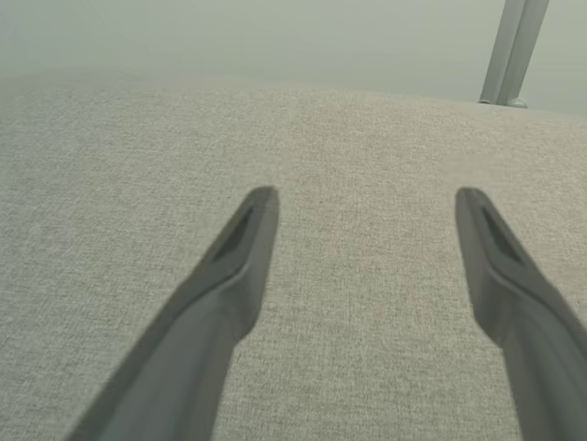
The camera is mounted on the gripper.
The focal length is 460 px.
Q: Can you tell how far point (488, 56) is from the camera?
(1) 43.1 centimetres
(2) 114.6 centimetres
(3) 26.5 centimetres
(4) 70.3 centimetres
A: (4) 70.3 centimetres
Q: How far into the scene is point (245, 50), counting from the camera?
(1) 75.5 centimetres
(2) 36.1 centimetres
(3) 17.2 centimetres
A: (1) 75.5 centimetres
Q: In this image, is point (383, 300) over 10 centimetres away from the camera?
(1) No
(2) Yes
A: (2) Yes
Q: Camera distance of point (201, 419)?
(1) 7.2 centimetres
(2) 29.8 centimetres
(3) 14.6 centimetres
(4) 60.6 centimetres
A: (1) 7.2 centimetres
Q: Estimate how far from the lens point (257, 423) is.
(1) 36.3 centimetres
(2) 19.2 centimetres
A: (2) 19.2 centimetres
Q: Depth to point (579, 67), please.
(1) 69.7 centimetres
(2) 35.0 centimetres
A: (1) 69.7 centimetres
